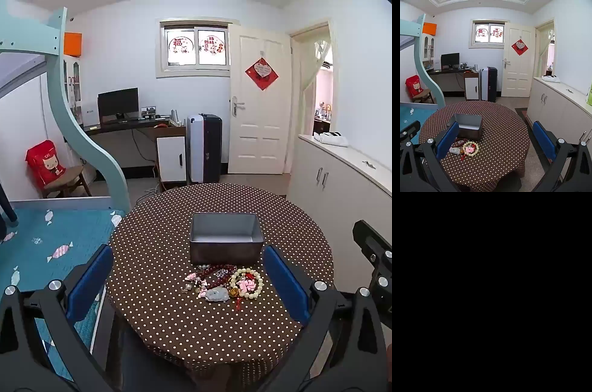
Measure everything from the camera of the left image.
The grey-white pendant at (219, 294) sits 0.29 m from the camera.
The camera is separated from the door at (258, 121) by 2.07 m.
The image puts the suitcase at (205, 148) at a depth of 1.86 m.
Measured in 3D, the distance from the grey-white pendant at (219, 294) to the door at (258, 121) is 2.22 m.
The teal cover at (37, 241) appears at a camera distance of 0.70 m.
distance from the brown polka-dot cloth at (158, 229) to point (162, 303) is roughly 0.21 m
The distance of the teal cover at (37, 241) from point (249, 42) is about 2.68 m.
The estimated depth of the brown polka-dot cloth at (158, 229) from the camera is 0.46 m.
